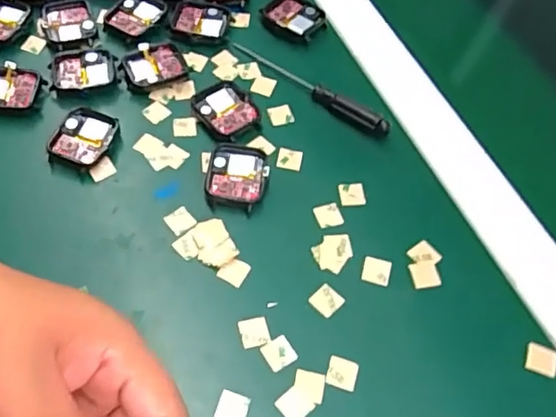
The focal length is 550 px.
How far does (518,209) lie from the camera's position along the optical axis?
37.4 centimetres

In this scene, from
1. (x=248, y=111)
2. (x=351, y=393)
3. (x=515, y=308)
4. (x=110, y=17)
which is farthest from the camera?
(x=110, y=17)

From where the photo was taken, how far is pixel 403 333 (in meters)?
0.318

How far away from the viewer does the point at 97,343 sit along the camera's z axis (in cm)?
21.6

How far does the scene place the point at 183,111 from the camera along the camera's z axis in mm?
385

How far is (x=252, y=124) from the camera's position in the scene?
37.9cm

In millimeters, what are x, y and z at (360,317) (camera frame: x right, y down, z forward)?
(46, 62, 322)

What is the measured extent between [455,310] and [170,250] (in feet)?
0.557

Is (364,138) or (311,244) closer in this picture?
(311,244)

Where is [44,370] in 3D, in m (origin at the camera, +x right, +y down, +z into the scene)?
(-0.089, 0.062, 0.201)

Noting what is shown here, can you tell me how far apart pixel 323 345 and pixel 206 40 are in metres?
0.241

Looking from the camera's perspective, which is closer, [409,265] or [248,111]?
[409,265]

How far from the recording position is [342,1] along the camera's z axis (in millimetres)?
470

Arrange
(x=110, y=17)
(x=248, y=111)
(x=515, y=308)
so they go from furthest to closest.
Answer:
(x=110, y=17) > (x=248, y=111) > (x=515, y=308)

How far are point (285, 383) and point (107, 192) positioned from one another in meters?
0.161

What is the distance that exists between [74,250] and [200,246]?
0.248ft

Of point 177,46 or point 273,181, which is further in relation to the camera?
point 177,46

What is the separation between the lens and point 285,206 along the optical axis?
1.163ft

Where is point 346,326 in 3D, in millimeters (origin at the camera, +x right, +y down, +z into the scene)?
(38, 67, 317)

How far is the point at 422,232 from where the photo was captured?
0.357 meters

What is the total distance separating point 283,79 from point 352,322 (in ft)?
0.618

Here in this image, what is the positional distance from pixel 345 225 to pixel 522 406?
0.450ft

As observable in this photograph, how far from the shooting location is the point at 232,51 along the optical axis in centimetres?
42.0
